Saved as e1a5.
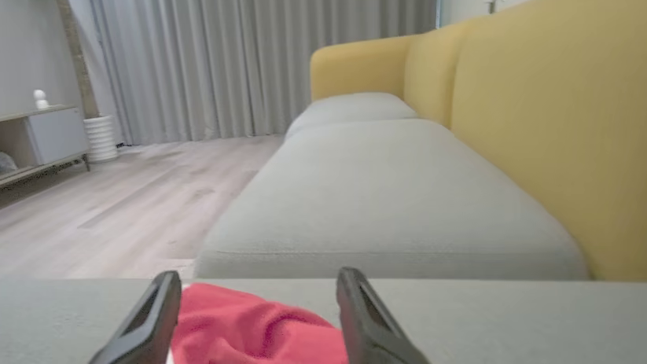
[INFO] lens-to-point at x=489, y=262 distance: 0.53 m
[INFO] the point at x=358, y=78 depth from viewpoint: 2.69 m
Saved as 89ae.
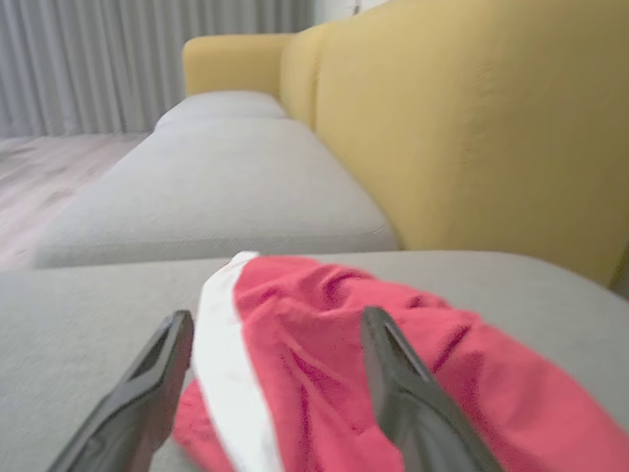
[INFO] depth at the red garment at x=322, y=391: 0.19 m
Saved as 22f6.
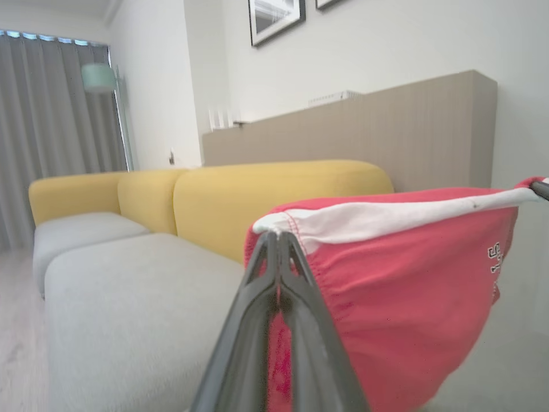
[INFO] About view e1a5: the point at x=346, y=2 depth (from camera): 3.36 m
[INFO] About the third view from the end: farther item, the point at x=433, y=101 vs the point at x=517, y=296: the point at x=433, y=101
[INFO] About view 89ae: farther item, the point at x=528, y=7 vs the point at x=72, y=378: the point at x=528, y=7
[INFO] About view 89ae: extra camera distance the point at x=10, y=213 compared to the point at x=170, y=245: 1.04 m
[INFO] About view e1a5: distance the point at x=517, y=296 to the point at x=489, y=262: 0.18 m
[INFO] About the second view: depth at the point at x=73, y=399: 0.22 m
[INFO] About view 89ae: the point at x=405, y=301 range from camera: 0.23 m
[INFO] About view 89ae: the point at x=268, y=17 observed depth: 3.28 m
